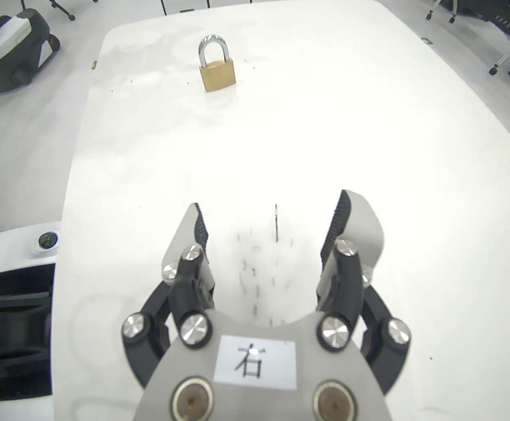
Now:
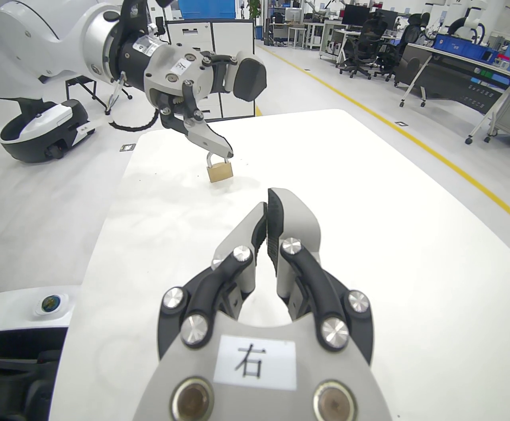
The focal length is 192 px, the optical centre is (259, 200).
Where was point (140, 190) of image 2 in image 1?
[113, 105]
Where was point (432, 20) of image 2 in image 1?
out of view
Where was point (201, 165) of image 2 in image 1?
[192, 65]
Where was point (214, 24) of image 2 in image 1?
out of view
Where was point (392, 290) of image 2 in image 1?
[432, 230]
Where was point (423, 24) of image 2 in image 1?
out of view
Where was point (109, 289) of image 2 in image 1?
[91, 230]
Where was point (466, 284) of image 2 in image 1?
out of view
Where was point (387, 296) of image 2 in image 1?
[426, 236]
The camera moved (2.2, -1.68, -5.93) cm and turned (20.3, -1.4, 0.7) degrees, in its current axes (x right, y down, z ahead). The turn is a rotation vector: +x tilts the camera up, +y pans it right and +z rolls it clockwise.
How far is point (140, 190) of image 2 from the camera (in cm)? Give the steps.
Match in image 1: (113, 105)
Lens distortion: too large to triangulate
Estimated depth ≈ 35.7 cm
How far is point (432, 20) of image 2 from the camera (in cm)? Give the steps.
Match in image 1: out of view, so can't triangulate
Estimated depth ≈ 275.0 cm
